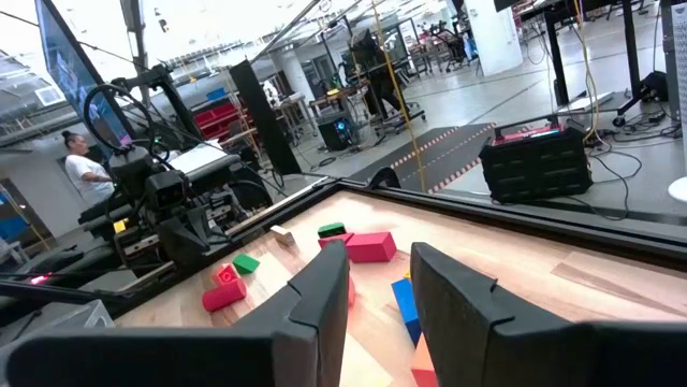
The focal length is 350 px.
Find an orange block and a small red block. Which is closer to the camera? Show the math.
Orange block: at (423, 367), depth ≈ 26.1 cm
Small red block: at (370, 247), depth ≈ 47.2 cm
Comparison: 26.1 < 47.2
Answer: orange block
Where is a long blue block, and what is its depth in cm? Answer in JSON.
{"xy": [402, 286], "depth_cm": 35.5}
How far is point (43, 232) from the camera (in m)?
3.859
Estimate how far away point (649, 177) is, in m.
1.947
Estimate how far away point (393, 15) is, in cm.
504.5
